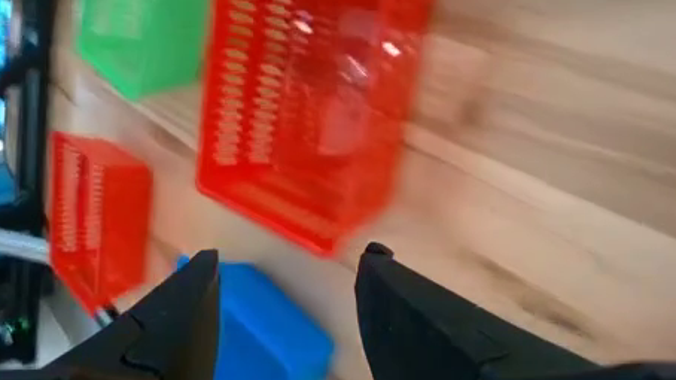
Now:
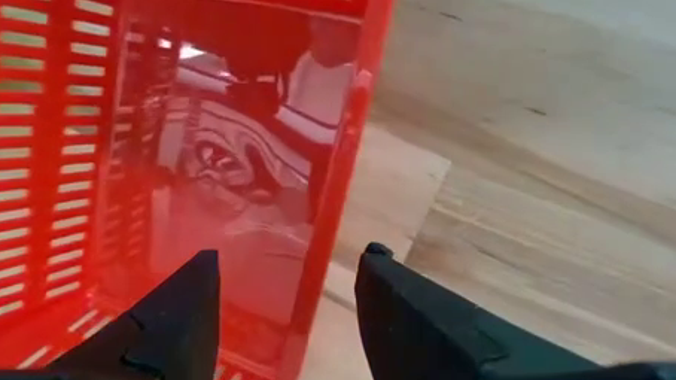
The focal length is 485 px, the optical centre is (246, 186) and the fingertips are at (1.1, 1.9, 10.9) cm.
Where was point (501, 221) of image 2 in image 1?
[523, 88]
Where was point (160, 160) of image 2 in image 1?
[316, 73]
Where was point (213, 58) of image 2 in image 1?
[348, 8]
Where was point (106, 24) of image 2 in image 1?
out of view
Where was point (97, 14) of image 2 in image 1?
out of view
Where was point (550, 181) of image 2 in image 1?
[561, 58]
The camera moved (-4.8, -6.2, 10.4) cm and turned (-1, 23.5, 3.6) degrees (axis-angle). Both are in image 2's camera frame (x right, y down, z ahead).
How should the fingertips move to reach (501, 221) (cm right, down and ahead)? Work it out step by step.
In image 1: (523, 88)
Lens distortion: small
Corrected for the turn = (523, 88) rotated by (1, -23.5, -3.6) degrees = (294, 83)
Parallax in x = 294 - 501 = -207 px
Pixels from centre = 294 - 246 = 48 px
Depth = (focal length × move right - pixels from centre × move ahead) / parallax = (485 × (-4.8) - 48 × 10.4) / (-207) = (-2328 - 499.2) / (-207) = -2827.2 / (-207) = 13.7 cm
Right of the camera = (x - centre x) × depth / focal length = (501 - 246) × 13.7 / 485 = 7.2 cm
Down from the camera = (y - centre y) × depth / focal length = (221 - 186) × 13.7 / 485 = 1.0 cm
From the fingertips = (right, down, depth) - fingertips = (7.2, 1.0, 13.7) - (1.1, 1.9, 10.9) = (6.1, -0.9, 2.8) cm
Between the fingers? no
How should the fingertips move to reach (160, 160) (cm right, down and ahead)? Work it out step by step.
In image 1: (316, 73)
Lens distortion: small
Corrected for the turn = (316, 73) rotated by (1, -23.5, -3.6) degrees = (105, 63)
Parallax in y = 63 - 160 = -97 px
Pixels from centre = 63 - 186 = -123 px
Depth = (focal length × move down - pixels from centre × move ahead) / parallax = (485 × (-6.2) - (-123) × 10.4) / (-97) = (-3007 - (-1279.2)) / (-97) = -1727.8 / (-97) = 17.8 cm
Right of the camera = (x - centre x) × depth / focal length = (160 - 246) × 17.8 / 485 = -3.2 cm
Down from the camera = (y - centre y) × depth / focal length = (160 - 186) × 17.8 / 485 = -1.0 cm
From the fingertips = (right, down, depth) - fingertips = (-3.2, -1.0, 17.8) - (1.1, 1.9, 10.9) = (-4.3, -2.9, 6.9) cm
Between the fingers? no
